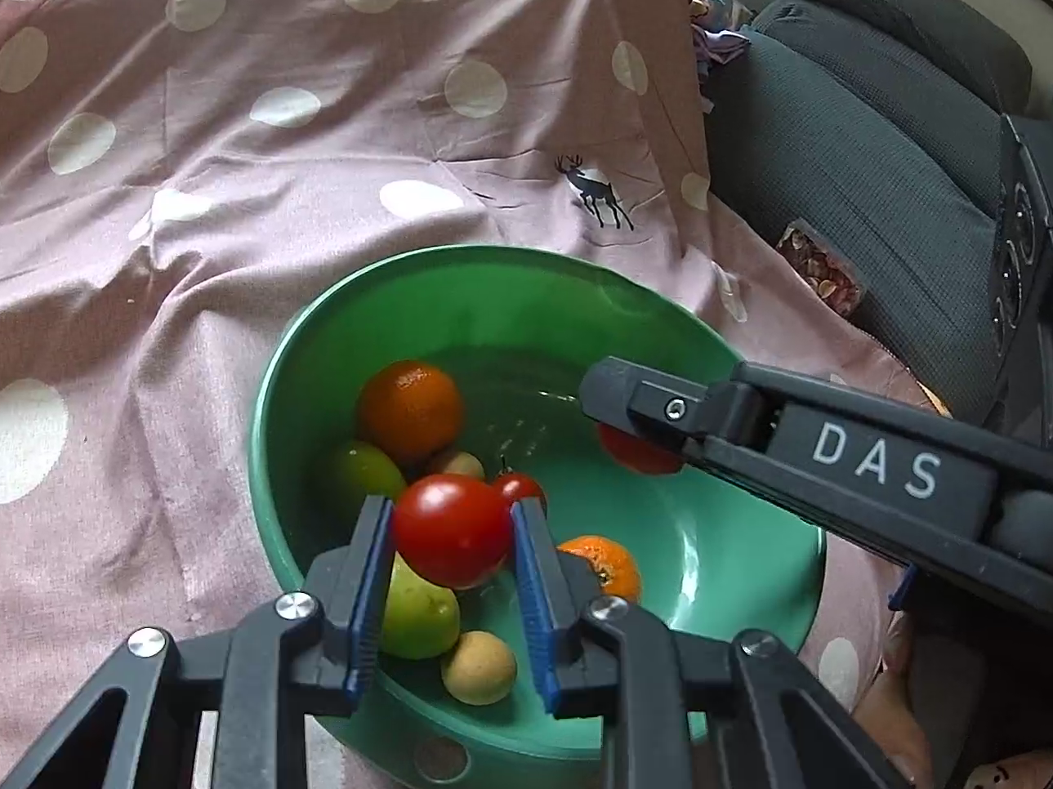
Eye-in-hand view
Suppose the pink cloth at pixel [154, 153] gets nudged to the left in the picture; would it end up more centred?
no
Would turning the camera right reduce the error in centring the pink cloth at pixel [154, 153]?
no
